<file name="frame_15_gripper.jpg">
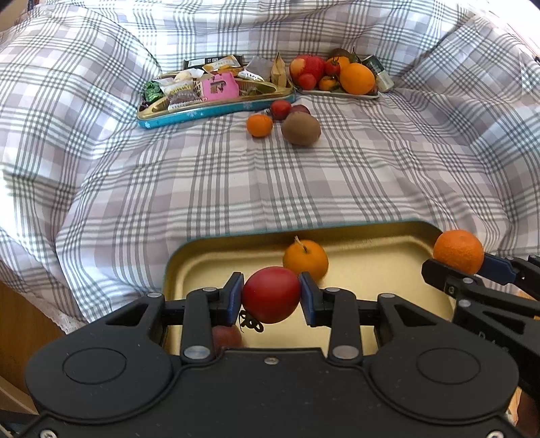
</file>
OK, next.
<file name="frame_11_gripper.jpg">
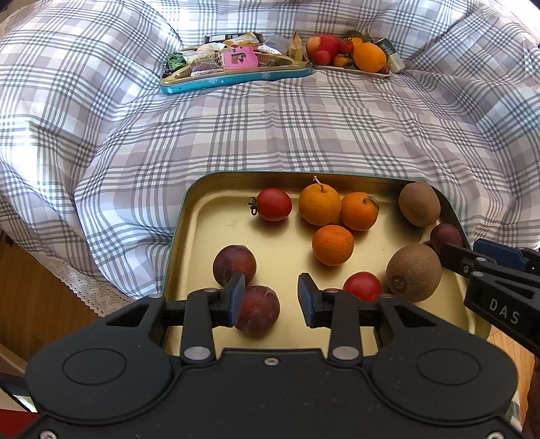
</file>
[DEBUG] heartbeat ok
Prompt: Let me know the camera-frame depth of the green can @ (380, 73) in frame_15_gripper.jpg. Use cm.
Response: The camera is 49.0 centimeters from the green can @ (380, 73) in frame_15_gripper.jpg.

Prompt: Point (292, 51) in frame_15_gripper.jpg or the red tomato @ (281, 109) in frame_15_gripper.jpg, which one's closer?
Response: The red tomato @ (281, 109) in frame_15_gripper.jpg is closer.

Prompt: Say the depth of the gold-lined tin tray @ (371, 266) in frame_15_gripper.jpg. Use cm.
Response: The depth is 26.4 centimeters.

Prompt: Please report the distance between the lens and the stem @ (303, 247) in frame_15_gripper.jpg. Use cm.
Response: That's 23.7 centimeters.

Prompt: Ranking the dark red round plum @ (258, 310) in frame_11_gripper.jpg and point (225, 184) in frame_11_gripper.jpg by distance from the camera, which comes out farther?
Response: I think point (225, 184) in frame_11_gripper.jpg.

